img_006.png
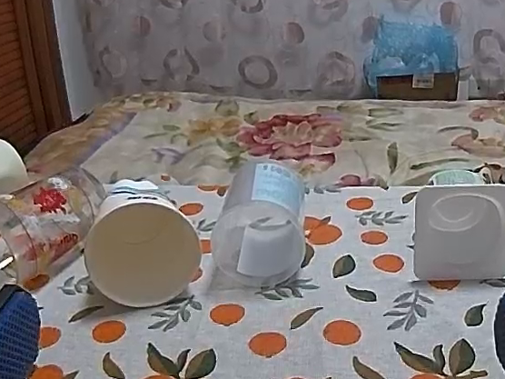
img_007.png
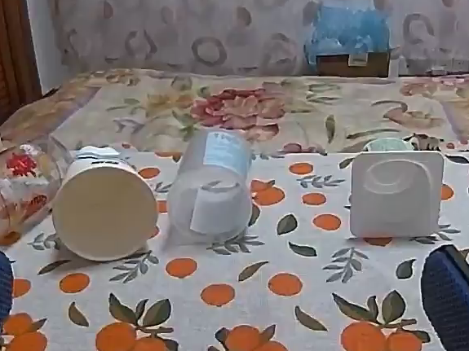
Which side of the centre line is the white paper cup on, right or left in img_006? Left.
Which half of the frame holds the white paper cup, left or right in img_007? Left.
